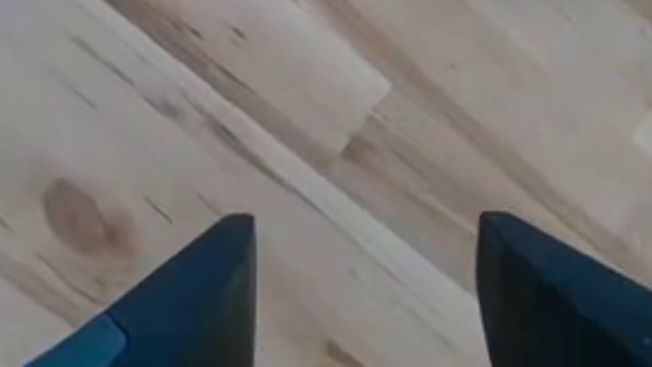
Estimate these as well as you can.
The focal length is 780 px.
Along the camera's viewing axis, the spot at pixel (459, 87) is 29.8 centimeters out.
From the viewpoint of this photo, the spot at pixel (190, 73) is 27.8 centimeters away.
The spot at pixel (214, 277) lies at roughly 8.5 centimeters from the camera.
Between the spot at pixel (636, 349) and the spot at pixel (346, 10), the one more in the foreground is the spot at pixel (636, 349).
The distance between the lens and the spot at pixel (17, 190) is 26.6 centimeters.
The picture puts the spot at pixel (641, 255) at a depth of 31.2 centimeters.
